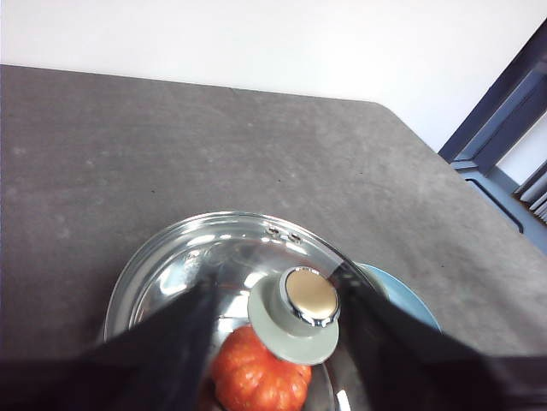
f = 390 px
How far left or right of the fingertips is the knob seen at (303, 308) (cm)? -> Right by 1.5 centimeters.
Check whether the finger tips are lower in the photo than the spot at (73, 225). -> Yes.
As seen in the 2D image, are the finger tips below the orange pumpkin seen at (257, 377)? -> No.
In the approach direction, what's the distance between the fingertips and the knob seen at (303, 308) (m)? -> 0.094 meters.
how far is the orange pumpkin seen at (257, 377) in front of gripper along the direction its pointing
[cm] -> 11.7 centimeters.
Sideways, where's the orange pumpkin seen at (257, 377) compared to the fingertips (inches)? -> Left by 0.7 inches.
